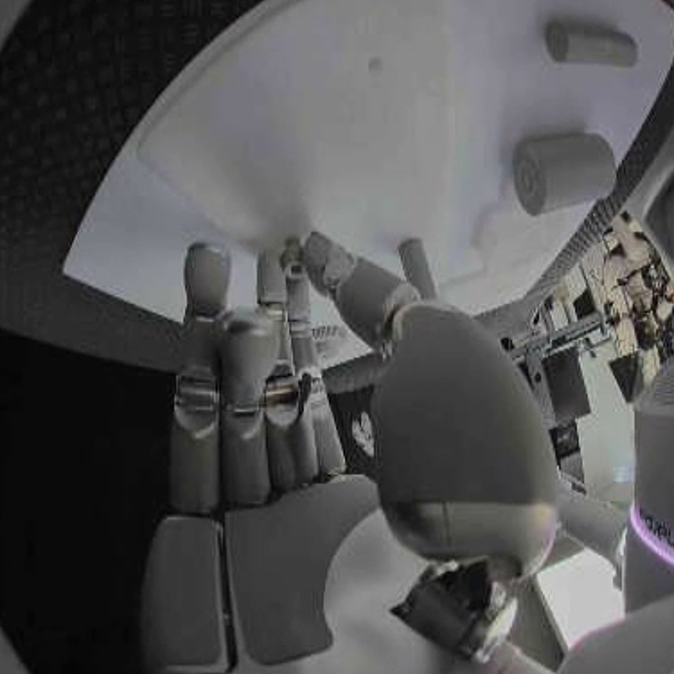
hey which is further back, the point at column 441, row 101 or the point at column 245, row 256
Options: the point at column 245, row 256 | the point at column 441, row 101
the point at column 245, row 256
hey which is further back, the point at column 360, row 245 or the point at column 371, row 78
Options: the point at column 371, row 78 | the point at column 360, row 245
the point at column 360, row 245
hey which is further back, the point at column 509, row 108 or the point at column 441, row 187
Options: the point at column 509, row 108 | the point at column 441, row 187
the point at column 441, row 187
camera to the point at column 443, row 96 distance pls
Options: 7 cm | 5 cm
7 cm
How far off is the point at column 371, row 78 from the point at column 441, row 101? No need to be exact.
3 cm.
